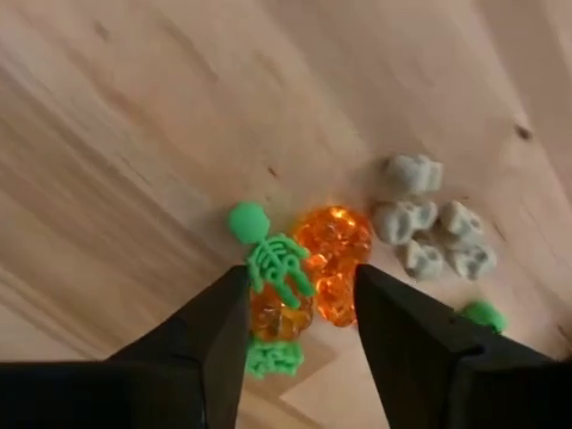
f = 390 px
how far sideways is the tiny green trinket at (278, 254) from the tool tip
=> 0.8 centimetres to the left.
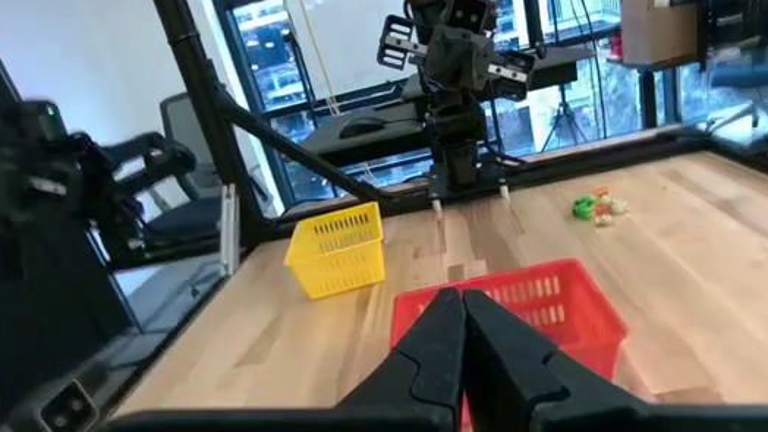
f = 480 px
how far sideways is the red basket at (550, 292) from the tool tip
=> 9.4 centimetres to the right.
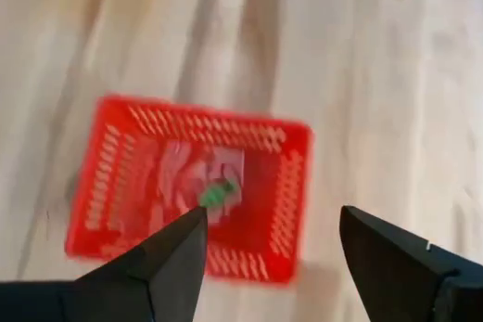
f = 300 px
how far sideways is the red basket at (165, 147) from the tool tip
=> 8.4 centimetres to the left.
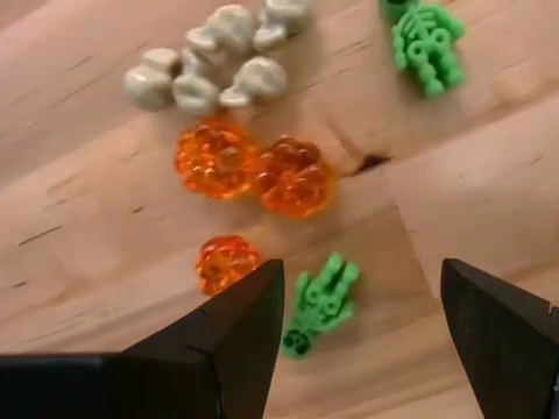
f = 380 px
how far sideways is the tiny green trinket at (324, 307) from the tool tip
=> 1.3 centimetres to the left.
